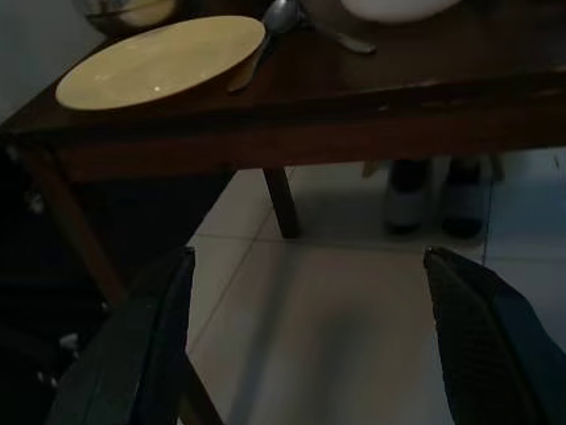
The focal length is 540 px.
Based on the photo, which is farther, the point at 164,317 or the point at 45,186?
the point at 45,186

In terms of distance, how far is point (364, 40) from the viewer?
468 millimetres

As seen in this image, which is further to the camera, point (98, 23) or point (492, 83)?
point (98, 23)

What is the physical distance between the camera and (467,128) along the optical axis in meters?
0.389

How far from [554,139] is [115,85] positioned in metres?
0.391

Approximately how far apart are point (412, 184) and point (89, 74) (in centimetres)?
78.7

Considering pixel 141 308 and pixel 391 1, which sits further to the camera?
pixel 391 1

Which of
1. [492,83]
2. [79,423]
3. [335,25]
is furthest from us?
[335,25]

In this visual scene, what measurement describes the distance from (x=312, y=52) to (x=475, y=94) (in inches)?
6.34

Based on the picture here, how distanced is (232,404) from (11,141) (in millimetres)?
649

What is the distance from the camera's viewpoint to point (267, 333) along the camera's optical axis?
1088 millimetres

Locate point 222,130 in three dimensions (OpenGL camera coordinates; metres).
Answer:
(-0.051, 0.069, -0.443)

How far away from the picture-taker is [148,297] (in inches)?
3.45

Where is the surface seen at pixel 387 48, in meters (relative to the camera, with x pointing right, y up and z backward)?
(0.086, 0.136, -0.445)

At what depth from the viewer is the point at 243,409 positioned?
0.965m

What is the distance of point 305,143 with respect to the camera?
433 mm

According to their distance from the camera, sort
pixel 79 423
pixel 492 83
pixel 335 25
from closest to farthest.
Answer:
pixel 79 423 < pixel 492 83 < pixel 335 25

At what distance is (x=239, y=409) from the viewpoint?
0.968m

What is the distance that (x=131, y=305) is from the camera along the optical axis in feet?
0.282

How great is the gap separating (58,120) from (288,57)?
0.226 metres

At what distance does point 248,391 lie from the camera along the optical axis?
0.992 metres

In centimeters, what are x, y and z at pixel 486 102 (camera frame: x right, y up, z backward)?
(13.9, 7.6, -37.4)

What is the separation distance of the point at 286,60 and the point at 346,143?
0.356 ft
